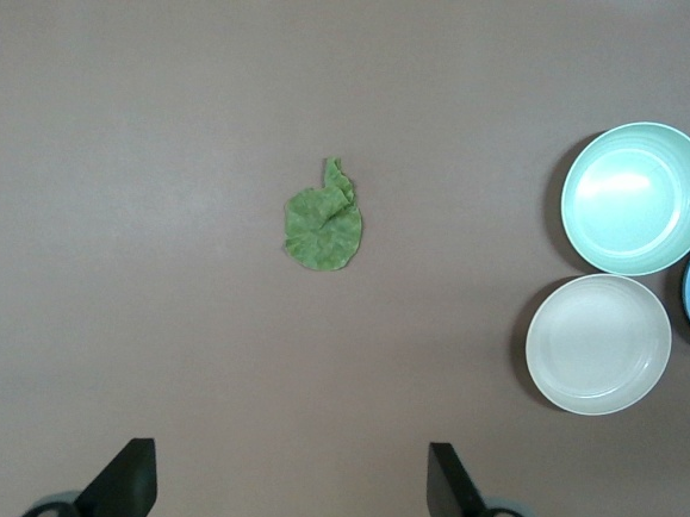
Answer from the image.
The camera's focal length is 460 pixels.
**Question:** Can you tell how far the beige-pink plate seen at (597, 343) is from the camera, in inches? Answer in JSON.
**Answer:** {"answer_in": 25.3}

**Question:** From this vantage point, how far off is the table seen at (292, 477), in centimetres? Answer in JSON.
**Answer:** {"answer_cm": 67.8}

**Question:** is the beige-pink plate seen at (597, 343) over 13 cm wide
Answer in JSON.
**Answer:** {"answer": true}

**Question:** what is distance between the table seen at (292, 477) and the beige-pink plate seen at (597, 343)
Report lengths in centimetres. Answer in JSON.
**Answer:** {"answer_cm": 47.5}

